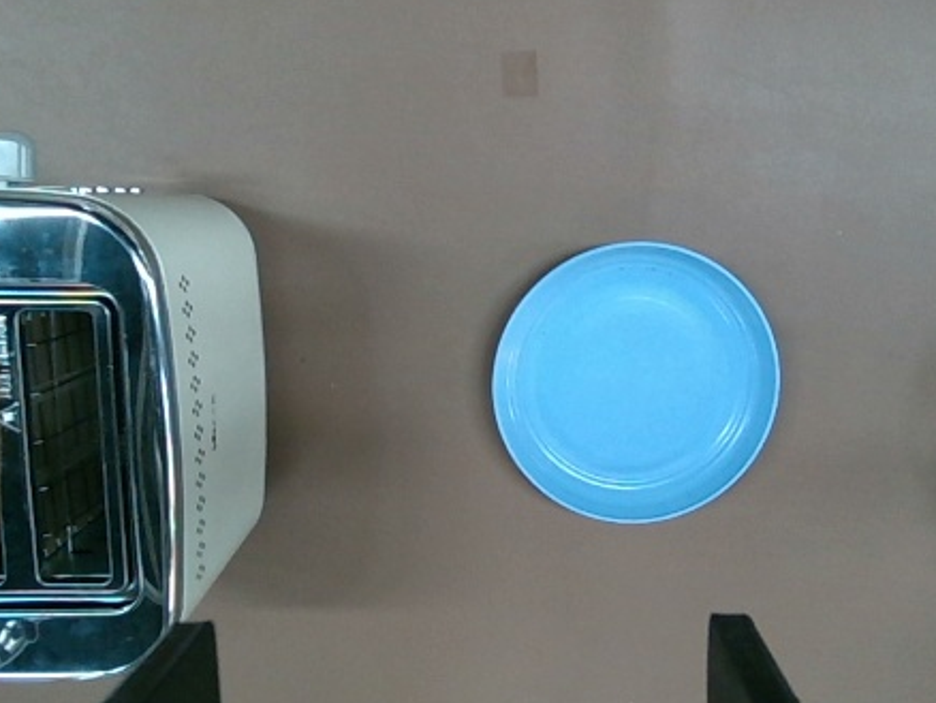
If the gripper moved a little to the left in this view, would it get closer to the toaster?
yes
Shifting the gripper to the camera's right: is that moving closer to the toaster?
no
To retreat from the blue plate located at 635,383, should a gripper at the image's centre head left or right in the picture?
left
